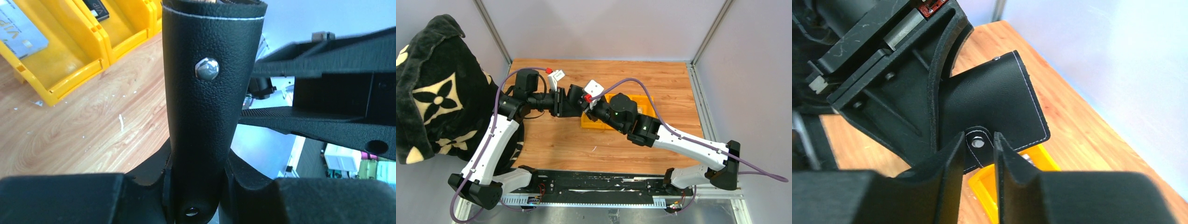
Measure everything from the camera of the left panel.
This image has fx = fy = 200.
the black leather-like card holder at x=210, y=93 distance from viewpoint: 2.2 in
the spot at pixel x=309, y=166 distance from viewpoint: 123.0 in
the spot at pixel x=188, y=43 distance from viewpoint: 2.0 in
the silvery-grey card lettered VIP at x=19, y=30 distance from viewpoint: 11.6 in
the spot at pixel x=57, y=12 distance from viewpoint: 12.7 in
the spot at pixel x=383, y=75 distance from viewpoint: 4.6 in
